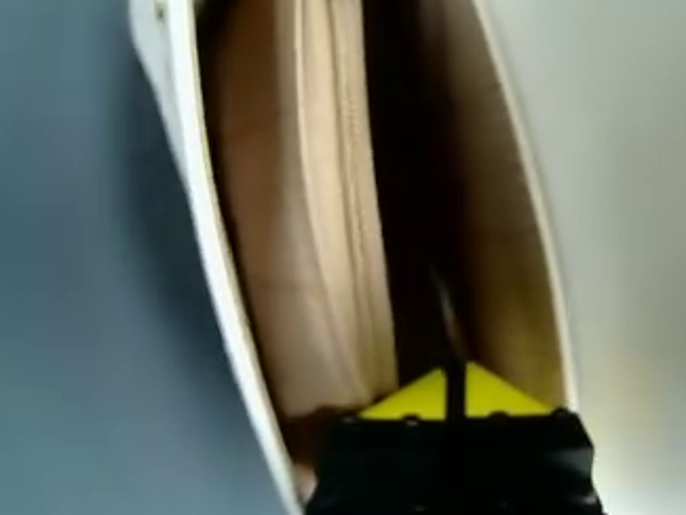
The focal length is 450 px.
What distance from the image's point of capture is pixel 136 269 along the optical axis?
0.535 feet

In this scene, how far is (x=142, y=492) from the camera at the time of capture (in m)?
0.159

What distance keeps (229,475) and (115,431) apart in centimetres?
5.6

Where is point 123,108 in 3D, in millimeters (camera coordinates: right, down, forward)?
(-90, -54, 156)

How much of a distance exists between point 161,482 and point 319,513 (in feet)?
0.399

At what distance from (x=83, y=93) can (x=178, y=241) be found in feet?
0.230

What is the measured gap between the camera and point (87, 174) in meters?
0.150

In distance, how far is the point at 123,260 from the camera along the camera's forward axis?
16.0 centimetres

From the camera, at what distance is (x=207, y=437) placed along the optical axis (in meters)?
0.180

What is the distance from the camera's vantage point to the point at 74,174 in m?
0.146

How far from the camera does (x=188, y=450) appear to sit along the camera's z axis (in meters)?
0.174

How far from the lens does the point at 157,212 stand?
0.550ft

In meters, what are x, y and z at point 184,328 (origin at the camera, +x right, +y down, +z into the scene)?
(-0.066, 0.030, 0.176)

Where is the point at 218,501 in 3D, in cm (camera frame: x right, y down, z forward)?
(-6.3, 11.1, 18.0)

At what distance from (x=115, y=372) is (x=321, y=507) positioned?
0.115 metres

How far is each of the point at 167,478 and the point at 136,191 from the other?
0.117 m

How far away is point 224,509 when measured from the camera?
18.1 centimetres

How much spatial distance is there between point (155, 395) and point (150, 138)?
10.1 cm
